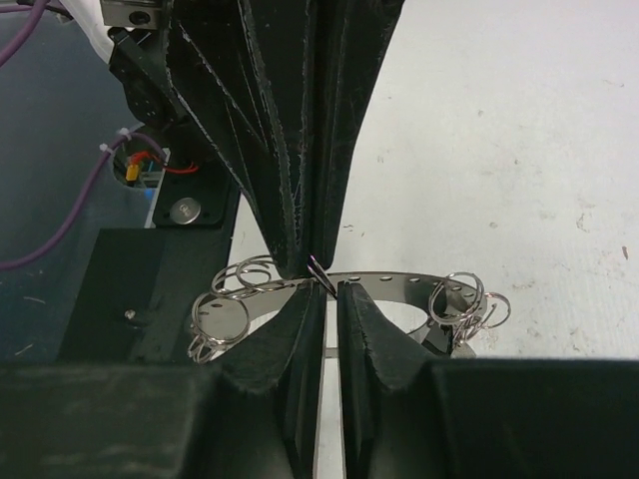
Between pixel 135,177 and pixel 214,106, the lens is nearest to pixel 214,106.
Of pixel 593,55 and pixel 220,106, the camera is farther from pixel 593,55.
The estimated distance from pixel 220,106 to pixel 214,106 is 0.2 centimeters.
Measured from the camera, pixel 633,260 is 34.8 centimeters away.
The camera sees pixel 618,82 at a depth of 44.1 centimeters.
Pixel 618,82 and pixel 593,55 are 4.6 centimeters apart.
